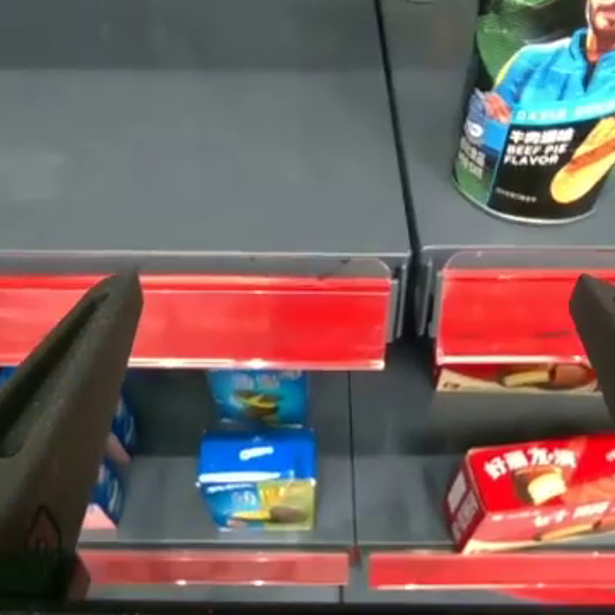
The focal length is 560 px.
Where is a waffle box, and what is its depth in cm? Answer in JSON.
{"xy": [540, 492], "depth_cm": 46.9}
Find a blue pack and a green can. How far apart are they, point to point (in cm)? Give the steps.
Blue pack: at (257, 467), depth ≈ 46.3 cm
Green can: at (579, 58), depth ≈ 18.3 cm
Offset across the image ≈ 25.5 cm
Depth offset = 46.3 - 18.3 = 28.0 cm
Total distance = √(offset across the image² + depth offset²) = √(25.5² + 28.0²) = 37.9 cm
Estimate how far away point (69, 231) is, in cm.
23.3
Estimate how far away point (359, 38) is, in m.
0.324
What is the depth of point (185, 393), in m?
0.633
